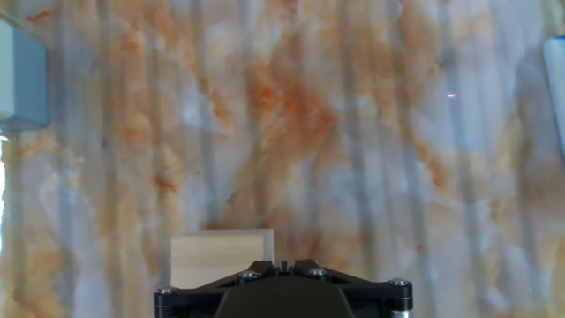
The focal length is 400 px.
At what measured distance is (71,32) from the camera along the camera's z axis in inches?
13.42

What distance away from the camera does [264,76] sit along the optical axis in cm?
32.6

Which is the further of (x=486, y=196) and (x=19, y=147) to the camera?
(x=19, y=147)

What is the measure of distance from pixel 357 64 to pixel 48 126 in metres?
0.26

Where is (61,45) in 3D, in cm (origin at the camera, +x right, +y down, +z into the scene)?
(-19.1, -10.1, 34.0)

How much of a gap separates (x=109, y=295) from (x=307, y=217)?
0.17 meters

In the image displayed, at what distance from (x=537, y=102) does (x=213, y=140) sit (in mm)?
256

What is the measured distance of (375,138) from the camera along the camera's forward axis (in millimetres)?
316

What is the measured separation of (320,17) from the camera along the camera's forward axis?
328 millimetres

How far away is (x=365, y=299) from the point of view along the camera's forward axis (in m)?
0.13

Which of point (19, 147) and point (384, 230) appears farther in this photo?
point (19, 147)

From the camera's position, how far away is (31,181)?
33.1 centimetres

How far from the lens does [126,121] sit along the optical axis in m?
0.33

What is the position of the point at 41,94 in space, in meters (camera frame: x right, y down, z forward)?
(-0.201, -0.057, 0.329)

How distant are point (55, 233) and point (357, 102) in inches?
10.53

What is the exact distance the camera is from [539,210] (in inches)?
11.96

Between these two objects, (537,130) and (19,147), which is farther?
(19,147)

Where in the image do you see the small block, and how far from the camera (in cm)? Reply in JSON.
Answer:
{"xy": [220, 258], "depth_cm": 25.4}
